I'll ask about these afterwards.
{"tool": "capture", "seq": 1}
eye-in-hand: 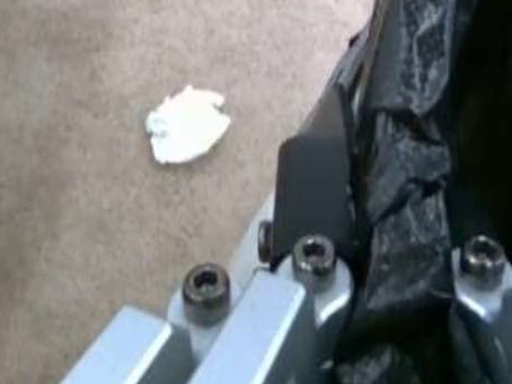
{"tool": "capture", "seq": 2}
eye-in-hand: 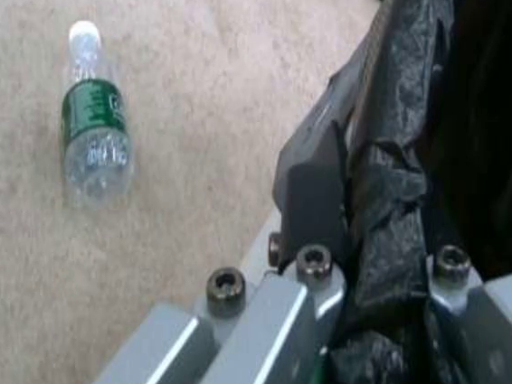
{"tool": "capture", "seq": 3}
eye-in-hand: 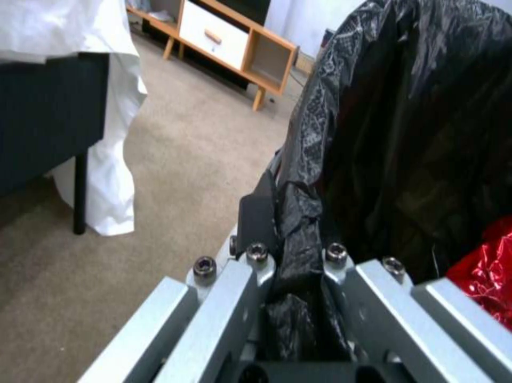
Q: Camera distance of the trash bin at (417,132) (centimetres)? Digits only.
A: 18.5
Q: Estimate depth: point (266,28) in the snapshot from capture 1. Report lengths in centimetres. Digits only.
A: 84.4
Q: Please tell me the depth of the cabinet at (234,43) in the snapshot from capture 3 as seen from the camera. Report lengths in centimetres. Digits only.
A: 174.0
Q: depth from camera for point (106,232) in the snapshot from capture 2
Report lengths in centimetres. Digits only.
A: 46.4
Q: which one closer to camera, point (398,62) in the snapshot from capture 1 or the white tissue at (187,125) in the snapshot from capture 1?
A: point (398,62) in the snapshot from capture 1
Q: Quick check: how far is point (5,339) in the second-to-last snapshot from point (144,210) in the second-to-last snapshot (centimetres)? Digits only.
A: 16.0
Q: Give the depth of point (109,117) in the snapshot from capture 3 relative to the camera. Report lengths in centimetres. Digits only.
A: 59.3
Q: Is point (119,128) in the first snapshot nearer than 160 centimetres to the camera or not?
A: yes
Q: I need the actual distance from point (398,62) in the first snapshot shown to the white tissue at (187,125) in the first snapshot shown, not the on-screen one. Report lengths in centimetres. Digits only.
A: 57.5
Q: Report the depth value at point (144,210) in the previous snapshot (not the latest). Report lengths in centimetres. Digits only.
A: 49.8
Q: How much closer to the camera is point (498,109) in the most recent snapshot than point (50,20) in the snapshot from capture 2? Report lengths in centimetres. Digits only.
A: 37.8
